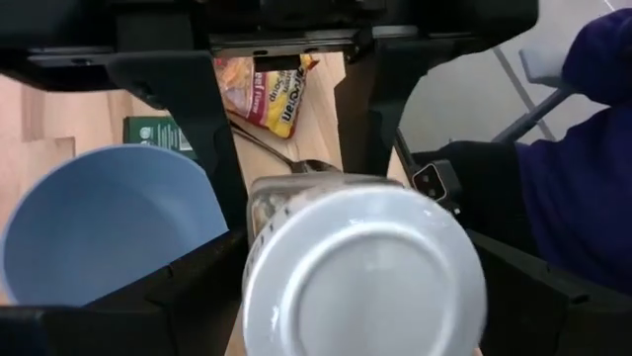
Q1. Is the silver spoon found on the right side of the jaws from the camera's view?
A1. No

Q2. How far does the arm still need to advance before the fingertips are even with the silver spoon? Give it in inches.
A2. 10.4 inches

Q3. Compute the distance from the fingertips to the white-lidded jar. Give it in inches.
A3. 2.3 inches

